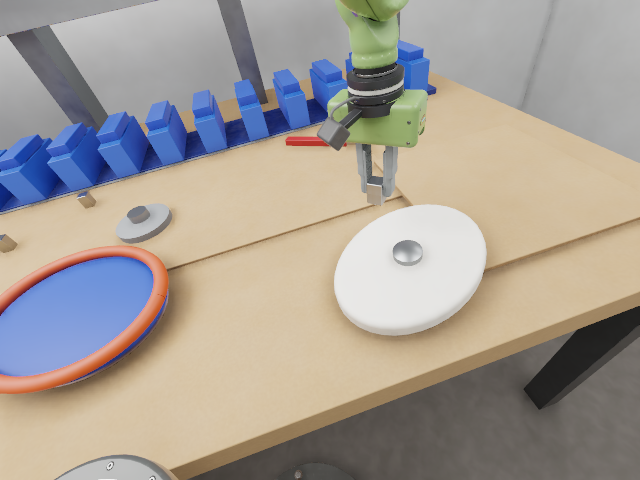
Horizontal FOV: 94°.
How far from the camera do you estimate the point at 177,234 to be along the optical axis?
640mm

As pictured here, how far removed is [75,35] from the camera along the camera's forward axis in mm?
1242

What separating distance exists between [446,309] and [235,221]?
1.477 ft

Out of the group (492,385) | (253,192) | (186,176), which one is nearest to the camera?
(253,192)

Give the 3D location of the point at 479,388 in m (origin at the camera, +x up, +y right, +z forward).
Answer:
(-0.530, 0.569, 1.058)

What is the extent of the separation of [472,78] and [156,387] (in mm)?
2242

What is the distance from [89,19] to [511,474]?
2.241 metres

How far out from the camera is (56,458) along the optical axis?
1.213 feet

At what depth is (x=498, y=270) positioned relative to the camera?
18.13 inches

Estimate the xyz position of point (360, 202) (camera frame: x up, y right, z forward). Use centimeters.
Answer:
(7.8, 8.5, 61.9)

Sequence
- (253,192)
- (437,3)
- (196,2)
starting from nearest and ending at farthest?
(253,192)
(196,2)
(437,3)

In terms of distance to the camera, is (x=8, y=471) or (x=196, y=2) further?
(x=196, y=2)

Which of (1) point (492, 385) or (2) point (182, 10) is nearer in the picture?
(1) point (492, 385)

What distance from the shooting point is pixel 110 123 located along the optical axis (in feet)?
2.779

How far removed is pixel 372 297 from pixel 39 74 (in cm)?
121.7

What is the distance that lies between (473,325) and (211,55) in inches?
62.85

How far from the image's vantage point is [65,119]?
1.419 metres

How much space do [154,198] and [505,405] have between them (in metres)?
1.276

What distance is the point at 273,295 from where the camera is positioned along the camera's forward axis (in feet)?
1.623

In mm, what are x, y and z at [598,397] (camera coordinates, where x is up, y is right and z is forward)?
(-523, 925, 985)

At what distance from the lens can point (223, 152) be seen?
889 mm

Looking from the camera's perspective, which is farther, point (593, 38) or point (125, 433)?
point (593, 38)

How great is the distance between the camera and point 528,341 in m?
0.408
